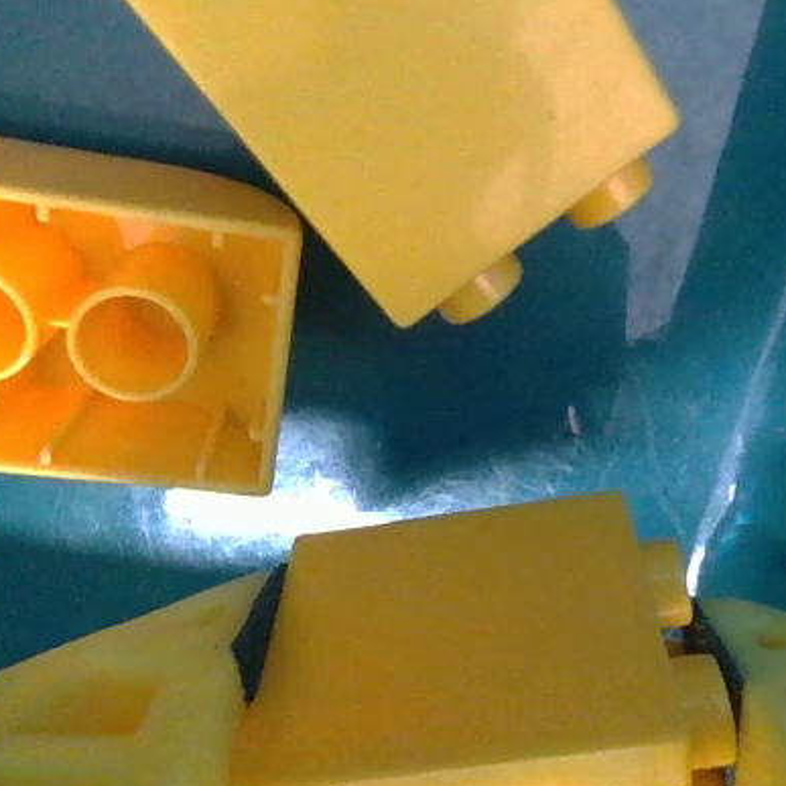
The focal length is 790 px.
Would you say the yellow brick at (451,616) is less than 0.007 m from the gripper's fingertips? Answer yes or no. No
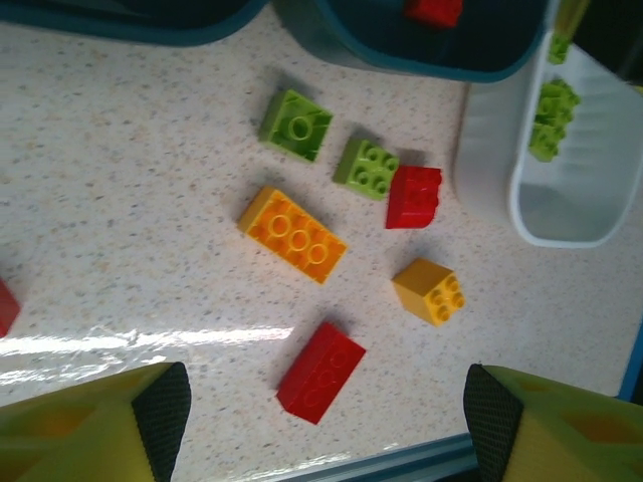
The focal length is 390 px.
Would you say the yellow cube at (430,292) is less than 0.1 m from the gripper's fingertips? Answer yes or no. No
